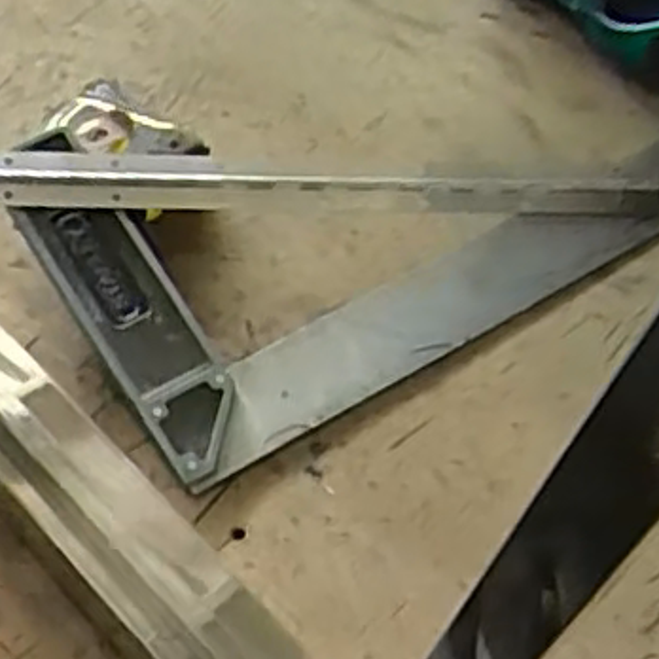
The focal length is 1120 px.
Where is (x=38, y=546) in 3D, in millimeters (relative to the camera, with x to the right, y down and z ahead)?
(-126, 94, 469)

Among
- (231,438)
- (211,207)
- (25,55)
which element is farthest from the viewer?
(25,55)

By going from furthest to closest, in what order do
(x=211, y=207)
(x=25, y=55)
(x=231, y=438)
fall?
(x=25, y=55) > (x=211, y=207) > (x=231, y=438)

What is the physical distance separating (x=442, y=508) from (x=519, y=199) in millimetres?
175

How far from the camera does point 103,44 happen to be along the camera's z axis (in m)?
0.656

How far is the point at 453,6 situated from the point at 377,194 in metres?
0.179

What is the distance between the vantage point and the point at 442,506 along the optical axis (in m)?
0.496

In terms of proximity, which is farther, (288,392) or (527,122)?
(527,122)

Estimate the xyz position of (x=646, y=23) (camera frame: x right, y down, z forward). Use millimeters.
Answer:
(164, -157, 646)

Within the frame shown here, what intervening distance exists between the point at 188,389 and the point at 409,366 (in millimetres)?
107

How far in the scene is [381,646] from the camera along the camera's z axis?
453 millimetres

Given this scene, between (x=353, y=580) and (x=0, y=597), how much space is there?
15.1 cm

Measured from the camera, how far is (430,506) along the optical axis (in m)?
0.496

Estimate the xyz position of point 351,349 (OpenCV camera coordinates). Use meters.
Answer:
(0.009, 0.010, 0.534)

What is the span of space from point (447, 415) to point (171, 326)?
134mm

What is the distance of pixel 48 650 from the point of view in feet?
1.450

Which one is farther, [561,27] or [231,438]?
[561,27]

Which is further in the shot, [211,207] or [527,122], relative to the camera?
[527,122]

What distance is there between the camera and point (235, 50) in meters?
0.648

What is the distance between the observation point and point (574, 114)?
0.643 metres

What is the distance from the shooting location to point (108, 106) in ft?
1.897

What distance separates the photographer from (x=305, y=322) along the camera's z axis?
1.783 ft

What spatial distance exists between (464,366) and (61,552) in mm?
209
